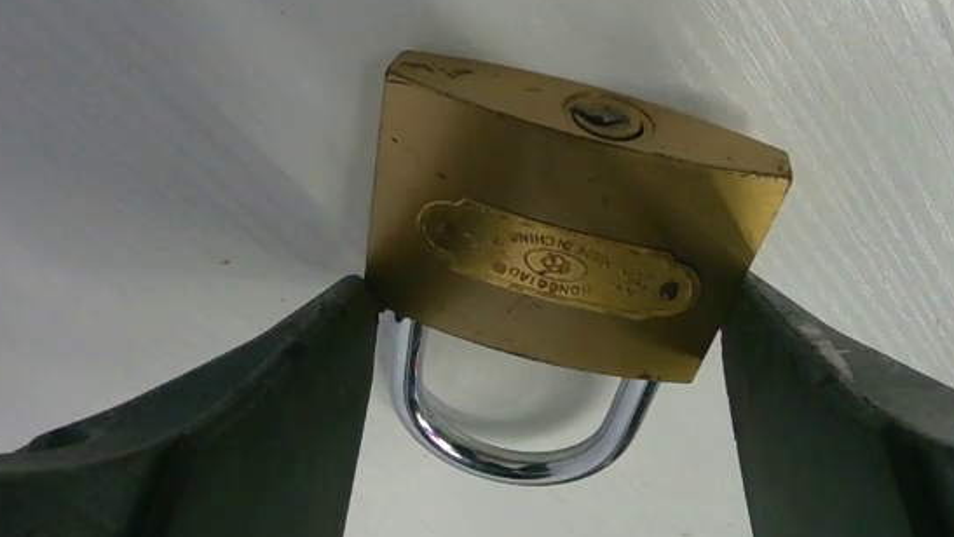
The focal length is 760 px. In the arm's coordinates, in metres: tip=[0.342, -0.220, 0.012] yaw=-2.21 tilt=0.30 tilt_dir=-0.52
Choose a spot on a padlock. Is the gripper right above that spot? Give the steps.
Padlock: pixel (574, 206)
Where the gripper would land: (548, 281)
Offset right in the image ≈ 0.005 m
Offset up in the image ≈ 0.029 m
Image right, in the arm's axes = (cos(yaw), sin(yaw)) = (cos(-2.21), sin(-2.21)) = (-0.597, -0.803)
Image up, in the arm's axes = (-sin(yaw), cos(yaw)) = (0.803, -0.597)
Move = offset right × image right + offset up × image up = 0.005 × (-0.597, -0.803) + 0.029 × (0.803, -0.597) = (0.020, -0.021) m
New position = tip + move = (0.342, -0.220) + (0.020, -0.021) = (0.362, -0.241) m
Distance to move = √(0.020² + (-0.021)²) = 0.029 m
Lined up (within 0.02 m)? 0.029 ≥ 0.02, so no
